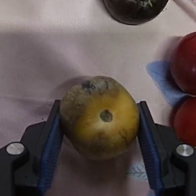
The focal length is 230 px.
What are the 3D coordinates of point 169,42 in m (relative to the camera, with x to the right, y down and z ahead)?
(0.050, -0.037, 0.149)

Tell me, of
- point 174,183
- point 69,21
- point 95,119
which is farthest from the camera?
point 69,21

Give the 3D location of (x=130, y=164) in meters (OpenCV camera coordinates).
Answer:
(0.020, 0.042, 0.137)

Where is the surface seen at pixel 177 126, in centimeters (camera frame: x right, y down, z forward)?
(4.8, 1.9, 13.4)

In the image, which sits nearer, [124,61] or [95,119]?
[95,119]

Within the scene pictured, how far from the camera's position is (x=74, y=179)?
12.7 centimetres

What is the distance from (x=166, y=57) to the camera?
148 millimetres

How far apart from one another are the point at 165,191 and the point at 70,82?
3.23 inches

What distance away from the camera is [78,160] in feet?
0.42

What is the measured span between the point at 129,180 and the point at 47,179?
0.07 meters

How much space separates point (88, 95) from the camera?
10.6 centimetres

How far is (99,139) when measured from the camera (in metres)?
0.10

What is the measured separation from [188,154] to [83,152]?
52mm

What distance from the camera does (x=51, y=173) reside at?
0.280 ft

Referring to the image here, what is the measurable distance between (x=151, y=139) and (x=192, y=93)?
0.185ft

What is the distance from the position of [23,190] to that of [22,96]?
0.208 feet

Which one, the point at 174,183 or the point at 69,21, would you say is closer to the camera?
the point at 174,183

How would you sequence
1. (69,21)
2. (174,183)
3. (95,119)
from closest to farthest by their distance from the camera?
(174,183) < (95,119) < (69,21)

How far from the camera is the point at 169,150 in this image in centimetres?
8.6

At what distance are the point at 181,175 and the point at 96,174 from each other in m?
0.07

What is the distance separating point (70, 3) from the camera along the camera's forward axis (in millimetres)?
133

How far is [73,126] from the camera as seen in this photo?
0.349 ft

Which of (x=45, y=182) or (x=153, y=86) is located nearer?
(x=45, y=182)
